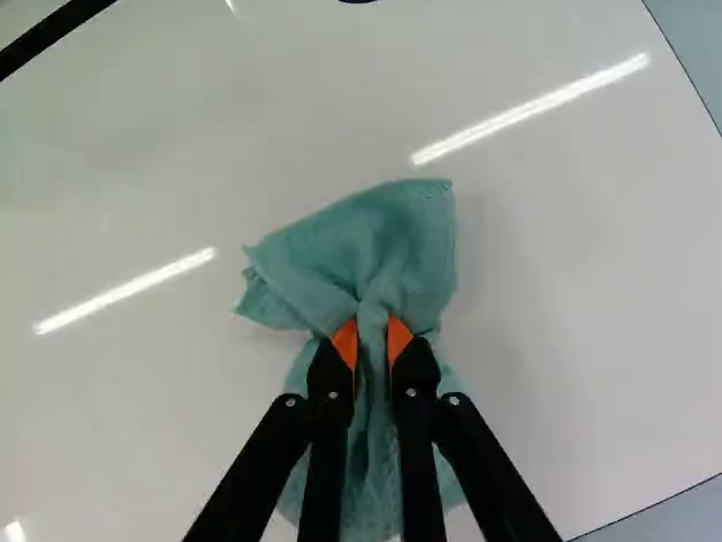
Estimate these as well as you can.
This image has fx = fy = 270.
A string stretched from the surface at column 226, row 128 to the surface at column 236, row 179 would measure 5 centimetres.
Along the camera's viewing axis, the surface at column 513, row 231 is 21 centimetres out.
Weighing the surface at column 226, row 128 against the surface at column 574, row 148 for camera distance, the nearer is the surface at column 574, row 148.
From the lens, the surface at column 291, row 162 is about 23 centimetres away.
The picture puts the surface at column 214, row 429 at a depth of 22 centimetres.
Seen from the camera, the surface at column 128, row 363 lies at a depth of 24 centimetres.
